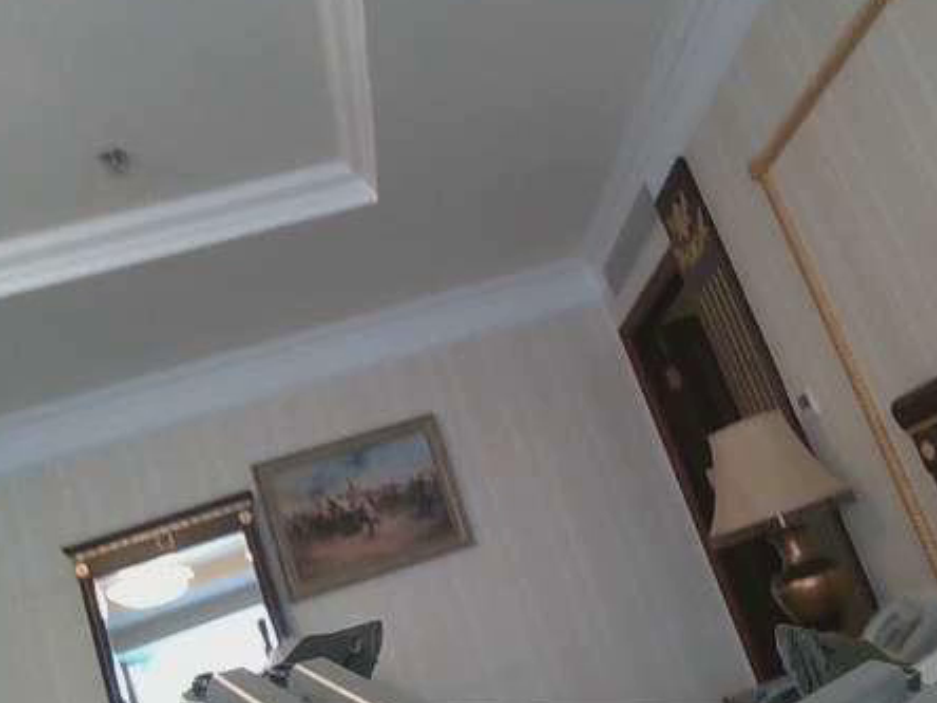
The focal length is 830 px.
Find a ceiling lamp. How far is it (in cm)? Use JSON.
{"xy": [148, 585], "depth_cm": 325.5}
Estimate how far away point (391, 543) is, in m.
3.462
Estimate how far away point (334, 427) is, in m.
3.557
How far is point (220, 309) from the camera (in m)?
3.121
